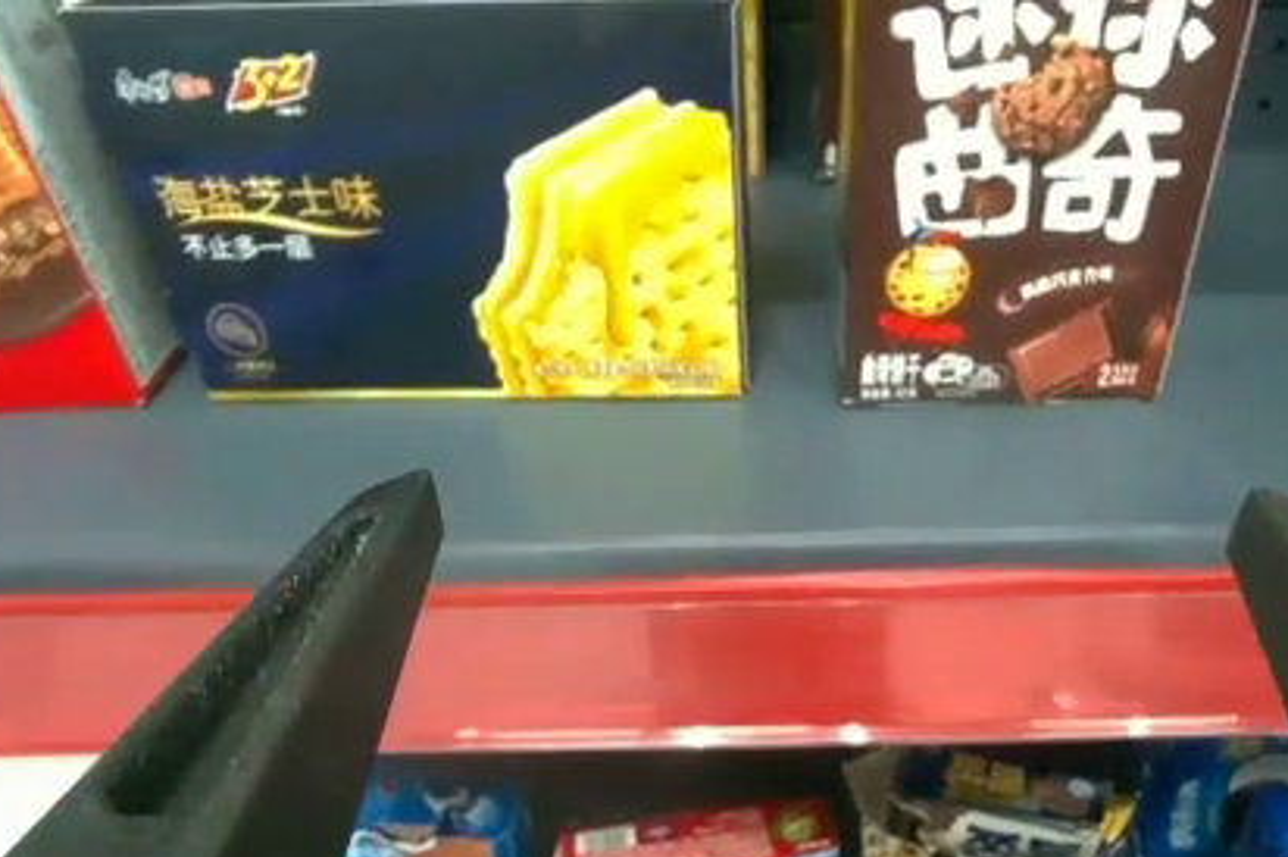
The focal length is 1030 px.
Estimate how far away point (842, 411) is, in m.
0.285
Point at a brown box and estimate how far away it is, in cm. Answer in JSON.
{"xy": [1042, 114], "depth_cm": 23.2}
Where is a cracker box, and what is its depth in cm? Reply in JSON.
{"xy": [429, 173], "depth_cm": 25.2}
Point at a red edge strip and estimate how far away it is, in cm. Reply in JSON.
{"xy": [861, 655], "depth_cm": 23.7}
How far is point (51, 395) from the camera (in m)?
0.297
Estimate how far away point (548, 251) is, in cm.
26.2
